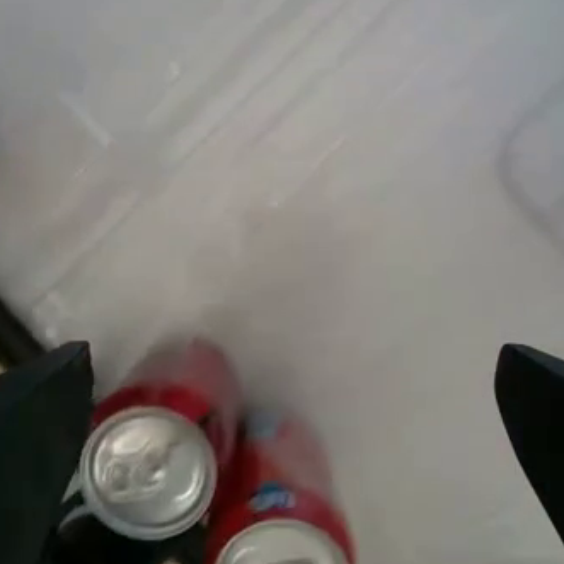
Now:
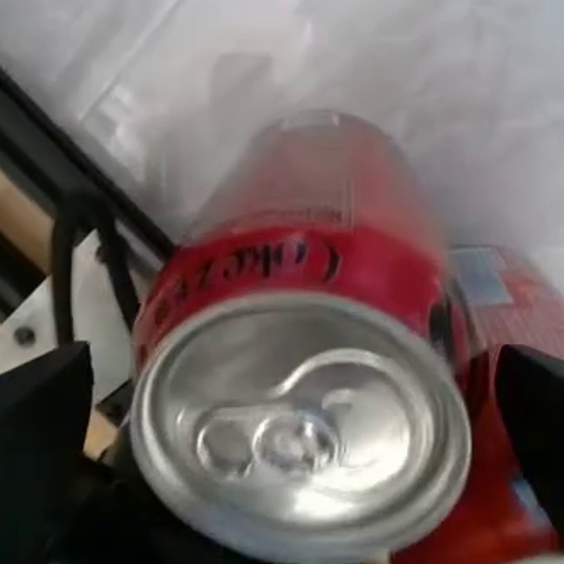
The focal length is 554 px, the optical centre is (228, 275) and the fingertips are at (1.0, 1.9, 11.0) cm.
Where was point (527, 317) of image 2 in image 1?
[284, 445]
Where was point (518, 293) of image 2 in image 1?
[283, 433]
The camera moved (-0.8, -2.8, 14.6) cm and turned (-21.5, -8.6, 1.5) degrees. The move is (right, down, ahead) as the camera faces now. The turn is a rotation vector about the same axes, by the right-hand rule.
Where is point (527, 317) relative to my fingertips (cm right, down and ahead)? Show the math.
Same point in image 1: (284, 445)
Lens distortion: small
With the camera's turn undone = (284, 445) rotated by (21.5, 8.6, -1.5) degrees = (368, 231)
Shift in x = 368 - 527 = -159 px
Pixels from centre = 368 - 228 = 140 px
Depth = (focal length * move right - pixels from centre * move ahead) / shift = (554 * (-0.8) - 140 * 14.6) / (-159) = (-443.2 - 2044) / (-159) = -2487.2 / (-159) = 15.6 cm
Right of the camera = (x - centre x) * depth / focal length = (527 - 228) * 15.6 / 554 = 8.4 cm
Down from the camera = (y - centre y) * depth / focal length = (317 - 275) * 15.6 / 554 = 1.2 cm
From the fingertips = (right, down, depth) - fingertips = (8.4, 1.2, 15.6) - (1.0, 1.9, 11.0) = (7.4, -0.7, 4.6) cm
Between the fingers? no
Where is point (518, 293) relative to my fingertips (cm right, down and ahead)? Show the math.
Same point in image 1: (283, 433)
Lens distortion: small
With the camera's turn undone = (283, 433) rotated by (21.5, 8.6, -1.5) degrees = (368, 219)
Shift in x = 368 - 518 = -150 px
Pixels from centre = 368 - 228 = 140 px
Depth = (focal length * move right - pixels from centre * move ahead) / shift = (554 * (-0.8) - 140 * 14.6) / (-150) = (-443.2 - 2044) / (-150) = -2487.2 / (-150) = 16.6 cm
Right of the camera = (x - centre x) * depth / focal length = (518 - 228) * 16.6 / 554 = 8.7 cm
Down from the camera = (y - centre y) * depth / focal length = (293 - 275) * 16.6 / 554 = 0.5 cm
From the fingertips = (right, down, depth) - fingertips = (8.7, 0.5, 16.6) - (1.0, 1.9, 11.0) = (7.7, -1.4, 5.6) cm
Between the fingers? no
